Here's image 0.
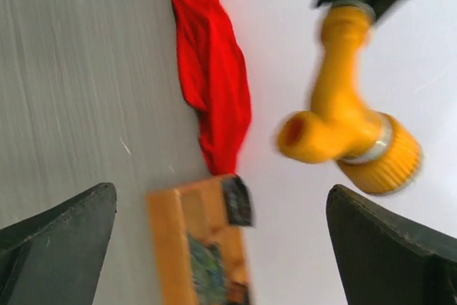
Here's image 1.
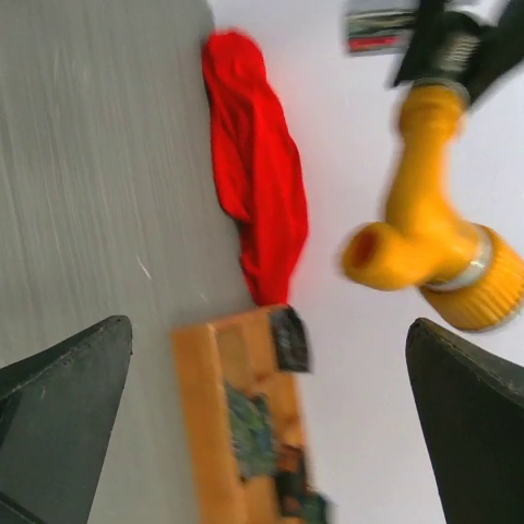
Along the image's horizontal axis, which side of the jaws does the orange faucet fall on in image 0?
right
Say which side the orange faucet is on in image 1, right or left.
right
